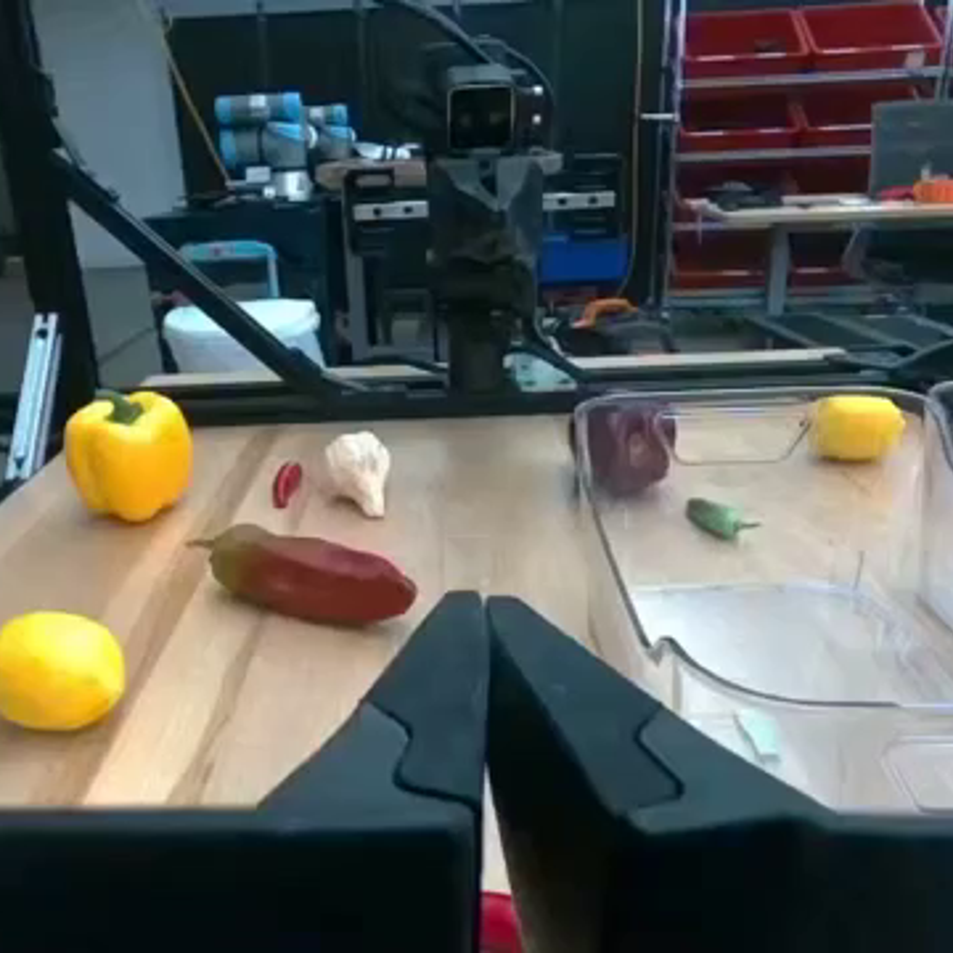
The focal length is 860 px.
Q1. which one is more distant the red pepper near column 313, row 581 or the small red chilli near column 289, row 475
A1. The more distant is the small red chilli.

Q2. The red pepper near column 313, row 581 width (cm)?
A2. Roughly 4.1 cm.

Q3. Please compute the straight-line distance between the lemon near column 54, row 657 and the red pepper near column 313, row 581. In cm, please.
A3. About 13.4 cm, straight-line.

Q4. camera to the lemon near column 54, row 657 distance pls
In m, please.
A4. It's roughly 0.359 m from the lens.

